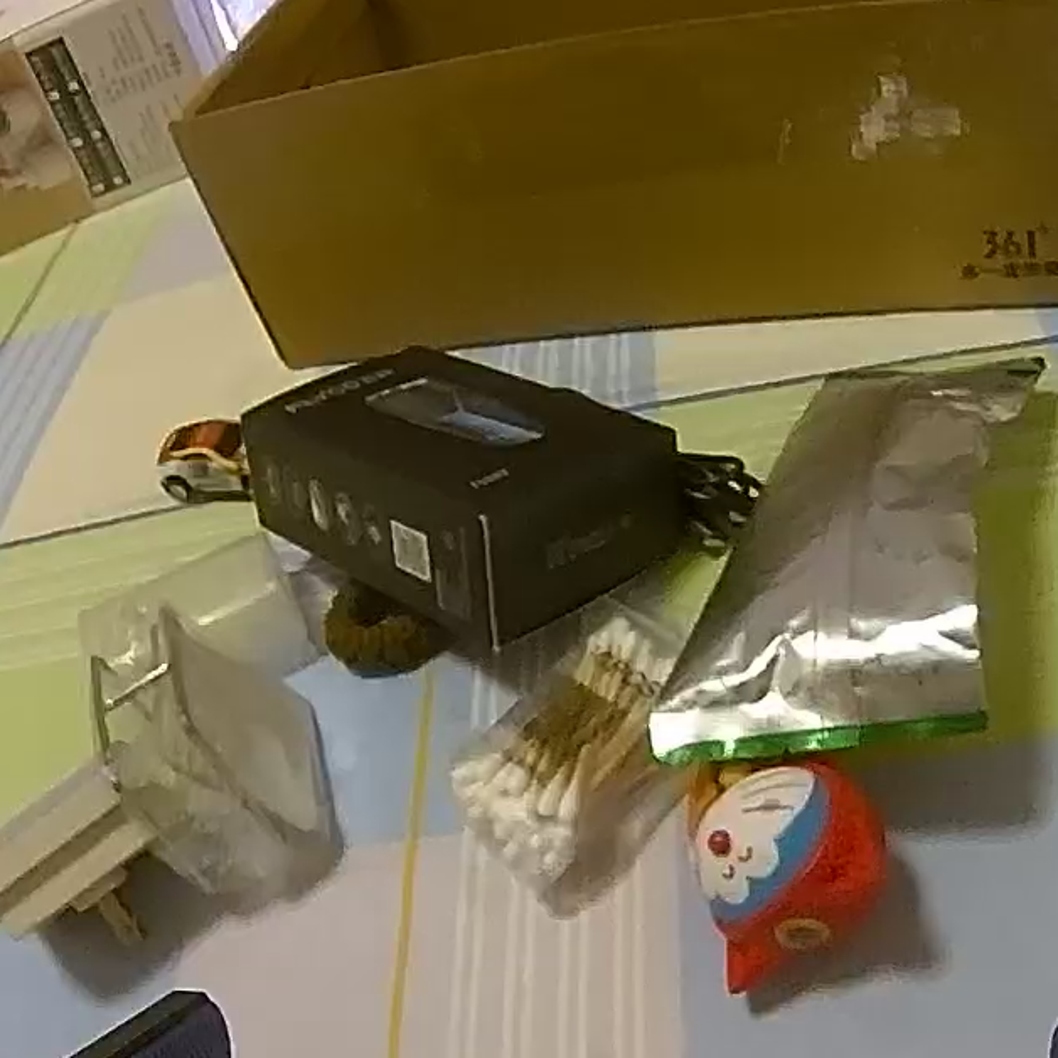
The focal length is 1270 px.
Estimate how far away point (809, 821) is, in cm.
27.4
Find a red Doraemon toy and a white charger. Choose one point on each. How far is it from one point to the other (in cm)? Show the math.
Red Doraemon toy: pixel (789, 868), depth: about 27.2 cm
White charger: pixel (54, 863), depth: about 30.9 cm
Gap across the image: about 18.8 cm
Depth gap = 30.9 - 27.2 = 3.7 cm
Distance = sqrt(gap across the image^2 + depth gap^2) = sqrt(18.8^2 + 3.7^2) = 19.2 cm
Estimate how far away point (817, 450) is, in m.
0.36
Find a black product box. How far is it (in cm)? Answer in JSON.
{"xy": [474, 489], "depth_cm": 33.9}
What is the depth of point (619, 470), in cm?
36.0
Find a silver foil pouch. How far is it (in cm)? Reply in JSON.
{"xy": [853, 566], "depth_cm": 30.1}
